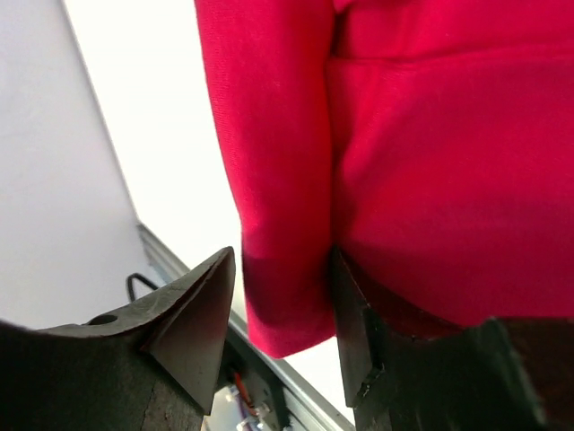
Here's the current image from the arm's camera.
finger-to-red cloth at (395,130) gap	7.5 cm
